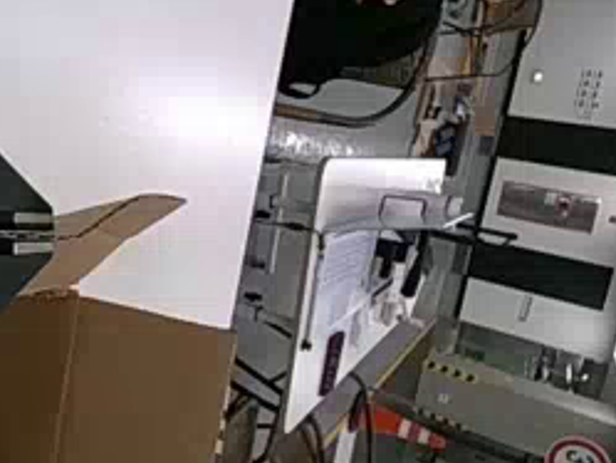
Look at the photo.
Depth comparison of the spot at (350, 35) and the spot at (389, 70): the farther is the spot at (389, 70).
Depth comparison of the spot at (186, 315) and the spot at (562, 169): the farther is the spot at (562, 169).
Depth comparison of the spot at (377, 45) and the spot at (43, 181): the farther is the spot at (377, 45).
In camera coordinates, the spot at (97, 159) has a depth of 36 cm.
The Euclidean distance from the spot at (43, 181) to the spot at (562, 169) measures 978 cm.
